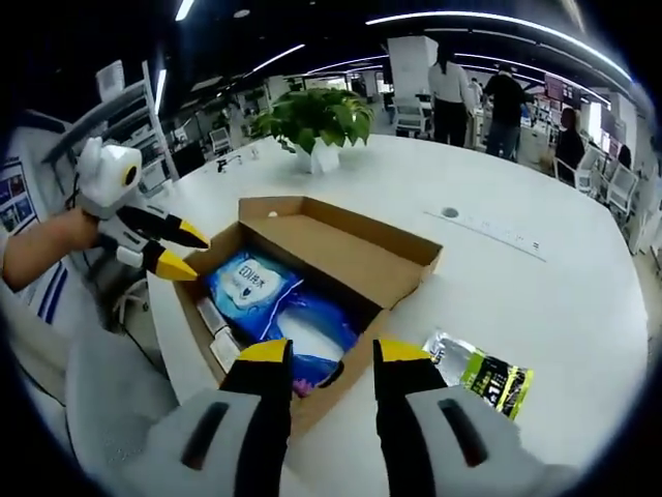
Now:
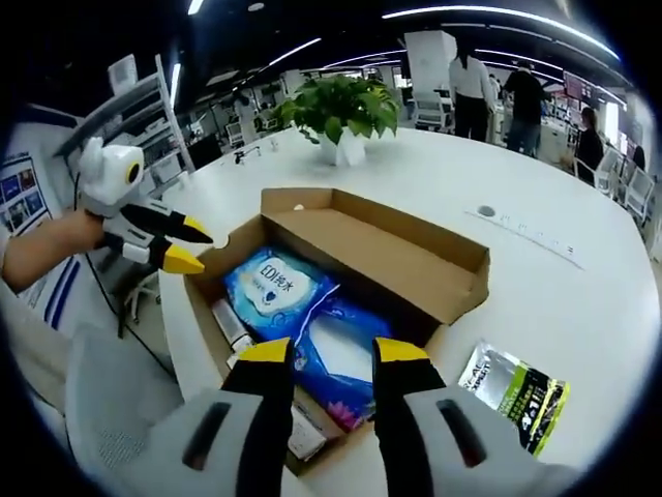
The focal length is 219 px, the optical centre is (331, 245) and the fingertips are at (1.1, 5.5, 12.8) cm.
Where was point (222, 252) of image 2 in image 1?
[205, 255]
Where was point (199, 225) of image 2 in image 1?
[194, 229]
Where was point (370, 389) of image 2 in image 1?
[326, 366]
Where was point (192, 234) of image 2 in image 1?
[187, 238]
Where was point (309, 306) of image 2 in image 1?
[277, 298]
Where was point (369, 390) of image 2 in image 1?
[325, 366]
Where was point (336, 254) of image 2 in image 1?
[302, 255]
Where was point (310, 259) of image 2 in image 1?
[281, 259]
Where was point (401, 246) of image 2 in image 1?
[362, 247]
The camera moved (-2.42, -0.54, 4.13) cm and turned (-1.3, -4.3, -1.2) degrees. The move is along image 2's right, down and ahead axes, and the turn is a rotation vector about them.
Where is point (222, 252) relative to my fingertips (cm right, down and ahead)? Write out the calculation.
Same point in image 1: (205, 255)
Lens distortion: too large to triangulate
Depth by eye: about 29.6 cm
Right of the camera: about -16.1 cm
Down from the camera: about 1.0 cm
From the fingertips = (right, down, depth) - fingertips = (-16.1, 1.0, 29.6) - (1.1, 5.5, 12.8) = (-17.2, -4.5, 16.8) cm
Would the fingertips close on that exact spot? no
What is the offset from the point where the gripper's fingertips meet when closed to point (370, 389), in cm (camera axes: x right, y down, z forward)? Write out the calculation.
Same point in image 1: (326, 366)
Lens distortion: too large to triangulate
Depth by eye: about 14.4 cm
Right of the camera: about 3.1 cm
Down from the camera: about 11.5 cm
From the fingertips = (right, down, depth) - fingertips = (3.1, 11.5, 14.4) - (1.1, 5.5, 12.8) = (2.0, 6.0, 1.6) cm
Would the fingertips close on that exact spot? no
